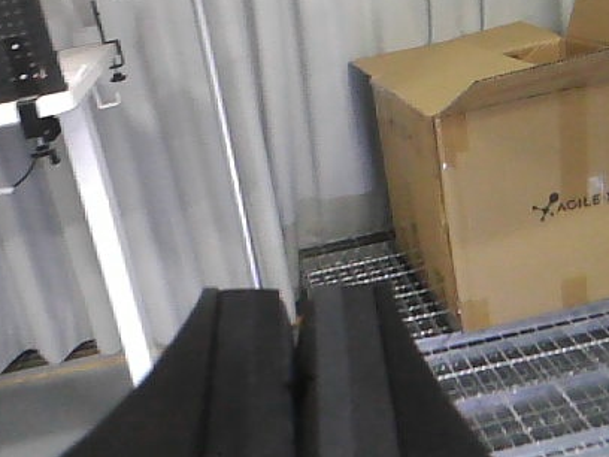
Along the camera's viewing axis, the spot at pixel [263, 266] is 1.89 metres out.
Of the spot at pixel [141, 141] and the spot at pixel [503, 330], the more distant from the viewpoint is the spot at pixel [141, 141].
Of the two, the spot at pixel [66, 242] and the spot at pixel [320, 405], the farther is the spot at pixel [66, 242].
